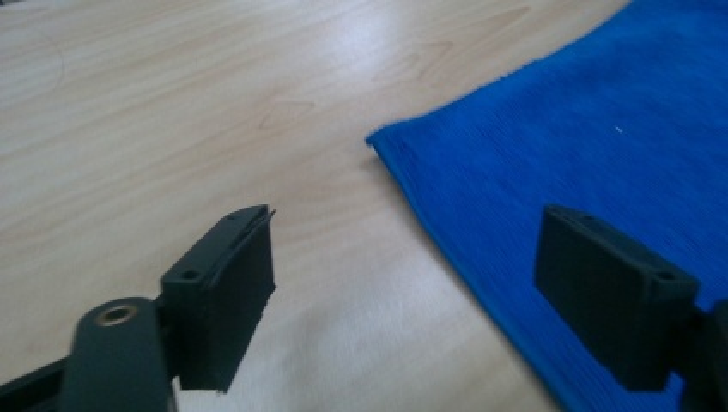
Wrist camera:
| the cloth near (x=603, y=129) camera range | 7.4 inches. |
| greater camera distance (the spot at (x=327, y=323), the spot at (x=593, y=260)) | The spot at (x=327, y=323). |
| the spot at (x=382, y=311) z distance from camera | 5.7 inches. |
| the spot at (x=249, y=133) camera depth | 7.5 inches. |
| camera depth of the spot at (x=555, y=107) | 7.7 inches. |
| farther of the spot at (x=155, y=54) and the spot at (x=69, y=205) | The spot at (x=155, y=54). |
